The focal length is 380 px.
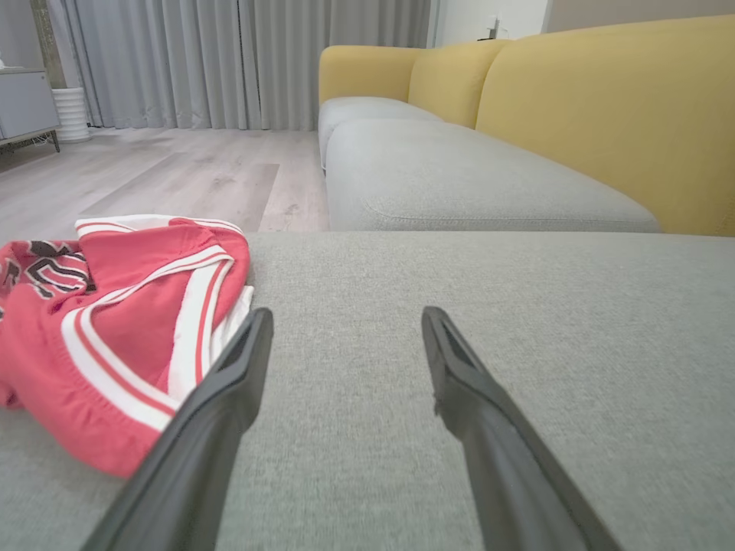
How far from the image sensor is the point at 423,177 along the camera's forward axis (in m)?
0.72

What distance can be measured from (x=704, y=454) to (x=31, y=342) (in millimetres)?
344

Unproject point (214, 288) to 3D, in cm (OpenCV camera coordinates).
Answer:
(-10.7, 0.9, 25.7)

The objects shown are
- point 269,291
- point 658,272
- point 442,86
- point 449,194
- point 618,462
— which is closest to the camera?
point 618,462

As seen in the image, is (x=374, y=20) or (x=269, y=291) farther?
(x=374, y=20)

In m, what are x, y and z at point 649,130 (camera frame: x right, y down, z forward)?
(0.573, -0.295, 0.780)

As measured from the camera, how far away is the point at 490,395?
0.07m

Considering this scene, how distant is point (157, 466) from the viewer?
0.187 feet

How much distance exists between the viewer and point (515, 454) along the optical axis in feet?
0.20

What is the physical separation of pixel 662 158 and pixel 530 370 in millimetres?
757

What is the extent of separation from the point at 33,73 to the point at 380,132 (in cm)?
236.9

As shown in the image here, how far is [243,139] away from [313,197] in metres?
1.63

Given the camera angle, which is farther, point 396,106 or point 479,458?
point 396,106

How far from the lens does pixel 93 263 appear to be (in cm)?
26.6

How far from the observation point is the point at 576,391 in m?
0.22

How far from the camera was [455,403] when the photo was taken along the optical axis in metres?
0.08

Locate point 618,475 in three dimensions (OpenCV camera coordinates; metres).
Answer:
(0.119, 0.095, 0.175)

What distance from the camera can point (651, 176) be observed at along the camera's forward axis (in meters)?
0.77

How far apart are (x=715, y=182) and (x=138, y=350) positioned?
879mm

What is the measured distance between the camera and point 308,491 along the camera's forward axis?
0.525 ft

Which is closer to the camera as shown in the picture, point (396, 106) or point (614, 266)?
point (614, 266)

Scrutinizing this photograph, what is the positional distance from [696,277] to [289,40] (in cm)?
367.2

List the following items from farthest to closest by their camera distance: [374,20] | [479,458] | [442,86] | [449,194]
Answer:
1. [374,20]
2. [442,86]
3. [449,194]
4. [479,458]
